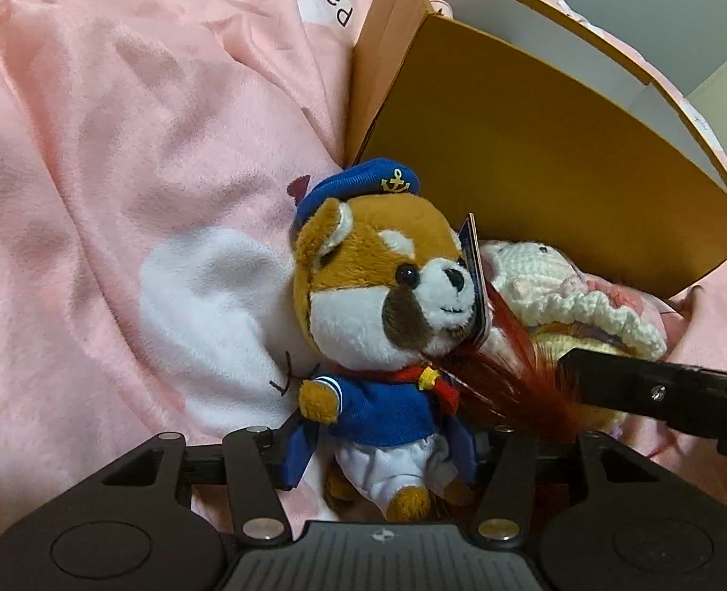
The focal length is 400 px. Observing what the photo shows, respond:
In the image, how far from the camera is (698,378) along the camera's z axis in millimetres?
85

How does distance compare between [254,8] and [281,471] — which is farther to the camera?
[254,8]

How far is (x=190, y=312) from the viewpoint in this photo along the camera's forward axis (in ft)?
0.432

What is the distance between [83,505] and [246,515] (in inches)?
1.32

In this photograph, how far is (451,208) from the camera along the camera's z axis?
0.202 metres

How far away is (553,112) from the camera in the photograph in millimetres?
147

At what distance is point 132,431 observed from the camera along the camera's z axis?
9.6 centimetres

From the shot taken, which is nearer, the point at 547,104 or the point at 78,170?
the point at 78,170

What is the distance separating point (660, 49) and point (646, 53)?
102mm

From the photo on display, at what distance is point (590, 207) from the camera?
0.194 metres

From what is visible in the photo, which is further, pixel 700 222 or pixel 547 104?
pixel 700 222

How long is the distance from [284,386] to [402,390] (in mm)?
48

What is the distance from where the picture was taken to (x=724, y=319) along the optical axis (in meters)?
0.222

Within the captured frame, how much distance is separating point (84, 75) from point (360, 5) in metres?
0.294

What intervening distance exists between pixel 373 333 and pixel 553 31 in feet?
1.136

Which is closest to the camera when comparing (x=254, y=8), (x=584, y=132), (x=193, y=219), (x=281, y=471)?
(x=281, y=471)

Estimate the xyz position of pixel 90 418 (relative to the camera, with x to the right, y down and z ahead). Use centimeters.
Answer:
(-6.8, 2.9, 7.8)

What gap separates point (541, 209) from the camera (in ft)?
0.653

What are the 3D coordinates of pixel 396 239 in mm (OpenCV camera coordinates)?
(10, -17, 118)

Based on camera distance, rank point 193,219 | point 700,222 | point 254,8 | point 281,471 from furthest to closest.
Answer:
point 254,8
point 700,222
point 193,219
point 281,471

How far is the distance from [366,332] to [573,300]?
8.2 centimetres

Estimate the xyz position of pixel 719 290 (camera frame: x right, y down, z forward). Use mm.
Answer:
(349, -11, 276)

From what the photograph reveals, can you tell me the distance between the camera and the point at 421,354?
0.119 meters
